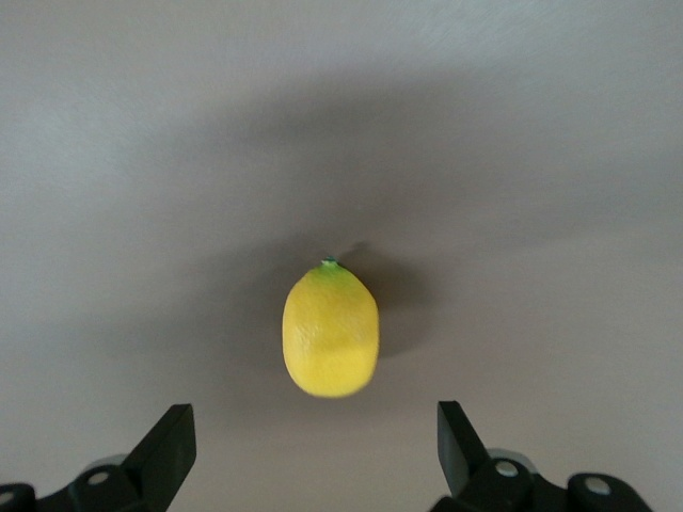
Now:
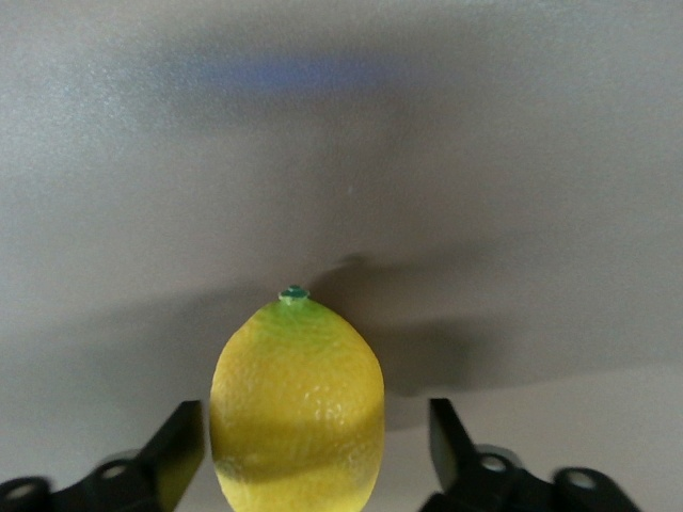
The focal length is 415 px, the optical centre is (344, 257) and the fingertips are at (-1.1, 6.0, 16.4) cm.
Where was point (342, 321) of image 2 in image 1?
[354, 278]
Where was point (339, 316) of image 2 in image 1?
[353, 274]
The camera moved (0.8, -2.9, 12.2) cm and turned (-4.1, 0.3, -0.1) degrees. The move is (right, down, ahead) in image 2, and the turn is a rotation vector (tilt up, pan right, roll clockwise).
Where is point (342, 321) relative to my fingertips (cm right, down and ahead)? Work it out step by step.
Match in image 1: (354, 278)
Lens distortion: small
Corrected for the turn = (354, 278) rotated by (4.1, -0.3, 0.1) degrees = (352, 248)
Shift in y = 248 - 321 = -73 px
Pixels from centre = 248 - 257 = -9 px
Depth = (focal length * move down - pixels from centre * move ahead) / shift = (415 * (-2.9) - (-9) * 12.2) / (-73) = (-1203.5 - (-109.8)) / (-73) = -1093.7 / (-73) = 15.0 cm
Right of the camera = (x - centre x) * depth / focal length = (342 - 344) * 15.0 / 415 = -0.1 cm
Down from the camera = (y - centre y) * depth / focal length = (321 - 257) * 15.0 / 415 = 2.3 cm
Offset = (right, down, depth) - fingertips = (-0.1, 2.3, 15.0) - (-1.1, 6.0, 16.4) = (1.0, -3.7, -1.4) cm
Between the fingers? no
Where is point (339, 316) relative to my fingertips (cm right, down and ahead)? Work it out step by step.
Match in image 1: (353, 274)
Lens distortion: small
Corrected for the turn = (353, 274) rotated by (4.1, -0.3, 0.1) degrees = (351, 244)
Shift in y = 244 - 316 = -72 px
Pixels from centre = 244 - 257 = -13 px
Depth = (focal length * move down - pixels from centre * move ahead) / shift = (415 * (-2.9) - (-13) * 12.2) / (-72) = (-1203.5 - (-158.6)) / (-72) = -1044.9 / (-72) = 14.5 cm
Right of the camera = (x - centre x) * depth / focal length = (339 - 344) * 14.5 / 415 = -0.2 cm
Down from the camera = (y - centre y) * depth / focal length = (316 - 257) * 14.5 / 415 = 2.1 cm
Offset = (right, down, depth) - fingertips = (-0.2, 2.1, 14.5) - (-1.1, 6.0, 16.4) = (0.9, -3.9, -1.9) cm
Between the fingers? no
